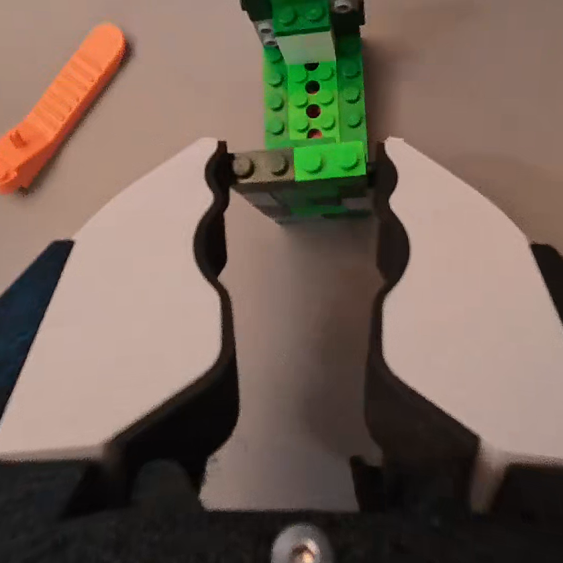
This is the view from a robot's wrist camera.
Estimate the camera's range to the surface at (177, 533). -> 57 mm
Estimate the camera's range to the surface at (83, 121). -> 198 mm
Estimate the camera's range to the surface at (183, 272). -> 89 mm
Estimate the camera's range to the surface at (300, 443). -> 175 mm
